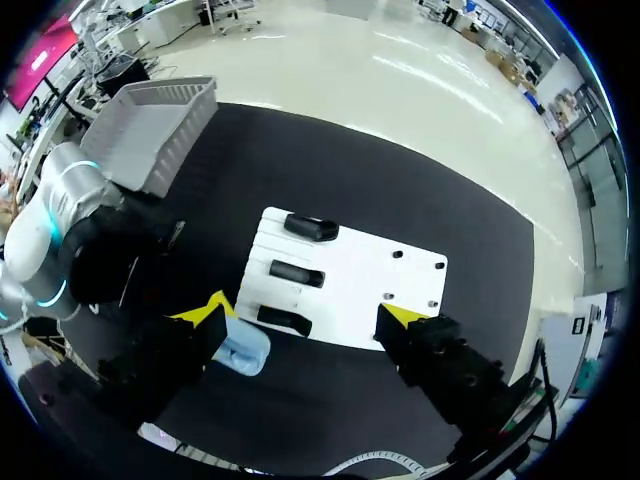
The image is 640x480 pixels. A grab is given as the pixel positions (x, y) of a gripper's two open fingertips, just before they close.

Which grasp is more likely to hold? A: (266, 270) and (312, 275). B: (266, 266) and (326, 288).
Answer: B

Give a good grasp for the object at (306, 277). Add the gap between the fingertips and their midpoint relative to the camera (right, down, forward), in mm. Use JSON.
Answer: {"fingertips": [[293, 290], [301, 259]], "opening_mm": 42, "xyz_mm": [-14, 53, 268]}

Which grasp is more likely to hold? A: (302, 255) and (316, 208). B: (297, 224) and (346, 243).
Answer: A

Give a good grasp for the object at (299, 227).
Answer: [[306, 248], [314, 215]]

